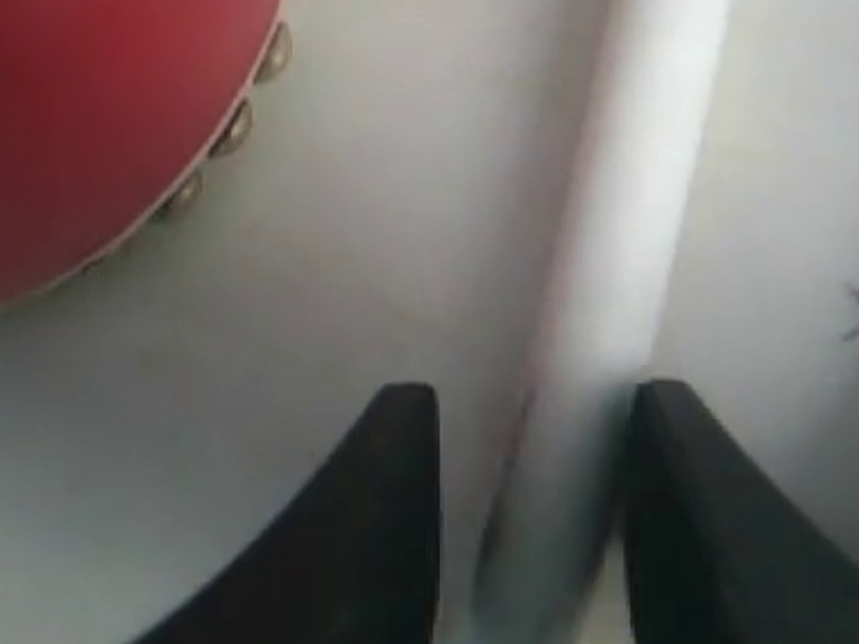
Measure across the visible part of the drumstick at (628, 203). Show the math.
True size ~ 1.4 cm
Opposite edges: (569, 189), (681, 217)
Apparent size = sqrt((681 - 569)**2 + (217 - 189)**2) = 115 px
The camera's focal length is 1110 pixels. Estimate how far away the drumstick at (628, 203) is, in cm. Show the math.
Depth = focal length * true size / apparent size = 1110 * 1.4 / 115 = 13.5 cm
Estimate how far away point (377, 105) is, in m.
0.158
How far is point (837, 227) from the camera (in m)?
0.135
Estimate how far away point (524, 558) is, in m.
0.127
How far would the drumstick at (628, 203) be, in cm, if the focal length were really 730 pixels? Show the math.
Depth = focal length * true size / apparent size = 730 * 1.4 / 115 = 8.9 cm
